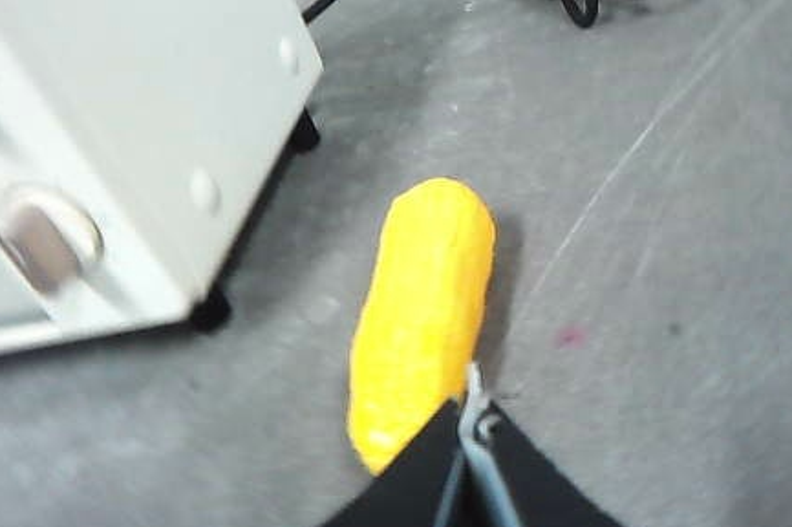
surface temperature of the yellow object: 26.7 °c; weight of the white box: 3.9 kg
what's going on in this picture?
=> a gripper is reaching down near a bumpy yellow object on a scuffed grey surface, with a white appliance-like box off to the left.
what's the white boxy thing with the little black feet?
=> some kind of small appliance
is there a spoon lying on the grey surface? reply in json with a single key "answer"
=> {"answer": "no"}
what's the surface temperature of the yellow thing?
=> the yellow object's surface temperature is 26.7 °c.
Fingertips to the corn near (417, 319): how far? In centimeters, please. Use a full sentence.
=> Distance from the claw tips to the corn near (417, 319) is estimated at 14.0 cm.
